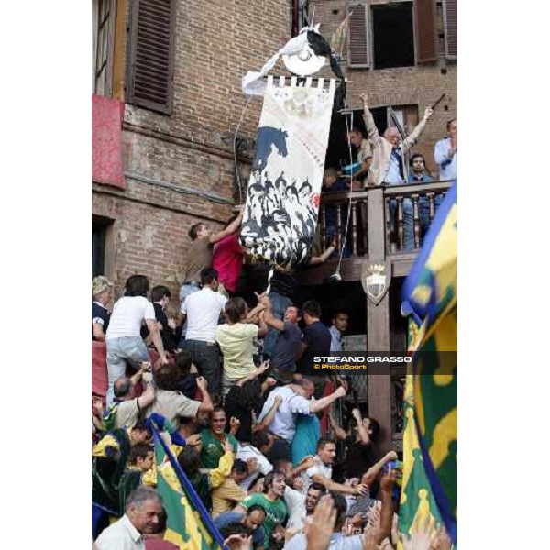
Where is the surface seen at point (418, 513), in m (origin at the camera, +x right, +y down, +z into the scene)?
(1.18, 1.97, 11.74)

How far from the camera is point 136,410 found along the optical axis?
12258 mm

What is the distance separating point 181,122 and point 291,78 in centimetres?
161

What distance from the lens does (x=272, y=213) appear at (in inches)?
528

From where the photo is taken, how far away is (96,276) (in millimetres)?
13906

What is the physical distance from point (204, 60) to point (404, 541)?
5.98m

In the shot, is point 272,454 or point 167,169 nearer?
point 272,454

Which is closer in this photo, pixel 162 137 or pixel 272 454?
pixel 272 454

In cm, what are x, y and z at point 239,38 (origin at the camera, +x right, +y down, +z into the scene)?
(-38, -255, 1540)

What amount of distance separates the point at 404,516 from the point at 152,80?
555cm

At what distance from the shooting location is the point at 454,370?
772 cm

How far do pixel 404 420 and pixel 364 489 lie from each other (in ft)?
2.36

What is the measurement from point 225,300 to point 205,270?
36 cm

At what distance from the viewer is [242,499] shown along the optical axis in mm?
11961

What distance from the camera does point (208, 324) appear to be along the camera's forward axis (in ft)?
42.0

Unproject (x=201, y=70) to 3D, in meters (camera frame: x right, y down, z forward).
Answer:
(-0.79, -2.19, 15.23)

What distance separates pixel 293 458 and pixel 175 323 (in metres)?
1.82

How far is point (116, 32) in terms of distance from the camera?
1488 cm

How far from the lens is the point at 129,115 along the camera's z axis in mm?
14562

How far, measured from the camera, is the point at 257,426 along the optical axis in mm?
12453
